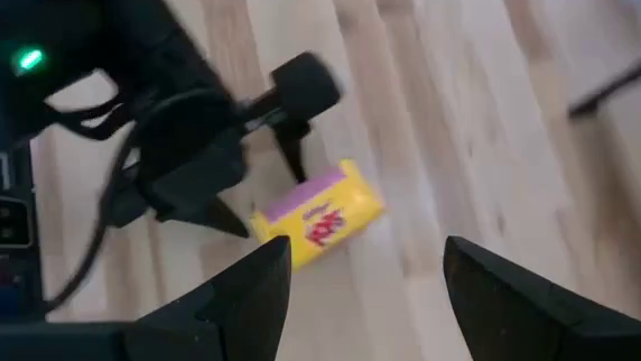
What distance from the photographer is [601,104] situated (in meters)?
0.338

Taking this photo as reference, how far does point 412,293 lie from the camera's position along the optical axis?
1.055 ft

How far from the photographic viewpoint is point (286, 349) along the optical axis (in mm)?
315

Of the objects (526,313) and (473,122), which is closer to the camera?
(526,313)

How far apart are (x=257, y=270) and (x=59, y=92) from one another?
39.8 centimetres

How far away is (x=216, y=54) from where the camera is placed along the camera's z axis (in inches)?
14.87

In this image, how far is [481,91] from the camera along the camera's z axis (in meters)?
0.363

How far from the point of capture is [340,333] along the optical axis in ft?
1.038

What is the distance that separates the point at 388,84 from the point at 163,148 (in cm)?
24.1

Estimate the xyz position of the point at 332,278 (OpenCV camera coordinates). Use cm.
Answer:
(1.1, 8.9, 32.8)

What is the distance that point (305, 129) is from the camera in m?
0.259

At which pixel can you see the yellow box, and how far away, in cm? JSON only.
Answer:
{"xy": [317, 218], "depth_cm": 25.0}

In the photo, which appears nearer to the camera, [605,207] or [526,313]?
[526,313]

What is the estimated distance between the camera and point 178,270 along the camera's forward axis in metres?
0.334

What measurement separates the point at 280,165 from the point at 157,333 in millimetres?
315

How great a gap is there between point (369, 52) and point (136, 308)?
1.089 ft

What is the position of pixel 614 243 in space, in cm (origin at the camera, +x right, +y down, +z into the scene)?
(27.0, 5.8, 31.9)

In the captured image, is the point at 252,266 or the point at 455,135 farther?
the point at 455,135
